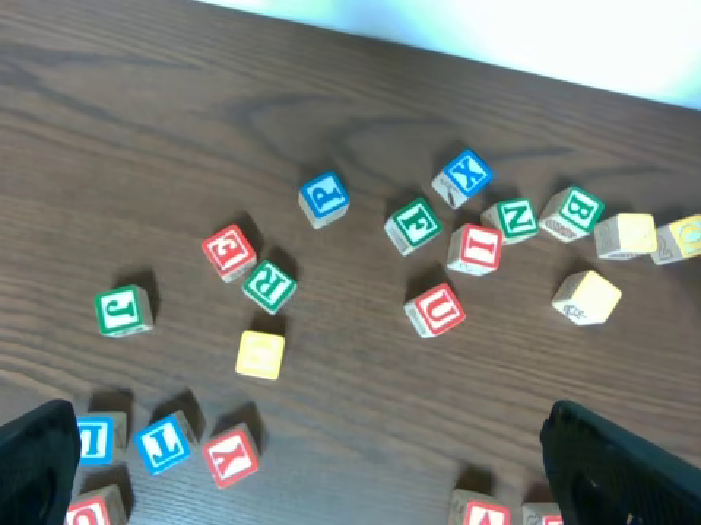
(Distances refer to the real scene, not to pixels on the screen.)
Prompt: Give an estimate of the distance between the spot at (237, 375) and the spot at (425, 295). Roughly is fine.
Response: 15cm

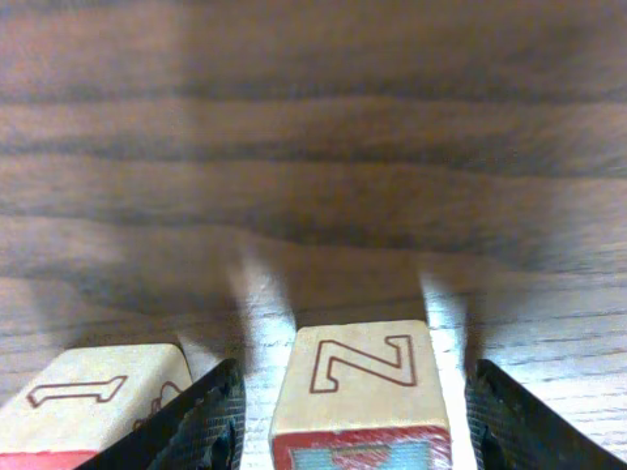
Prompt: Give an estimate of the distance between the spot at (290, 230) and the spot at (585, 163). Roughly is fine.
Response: 6cm

